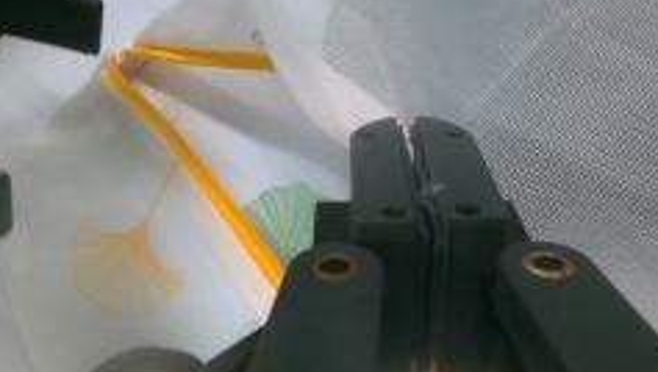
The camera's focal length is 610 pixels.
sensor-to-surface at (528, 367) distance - 63 mm
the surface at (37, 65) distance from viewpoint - 302 mm
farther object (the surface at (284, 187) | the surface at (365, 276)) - the surface at (284, 187)
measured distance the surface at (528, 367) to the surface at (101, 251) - 197 mm
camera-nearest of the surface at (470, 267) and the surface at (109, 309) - the surface at (470, 267)
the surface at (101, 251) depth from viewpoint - 230 mm
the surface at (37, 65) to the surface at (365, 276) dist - 285 mm
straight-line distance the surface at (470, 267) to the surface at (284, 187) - 136 mm
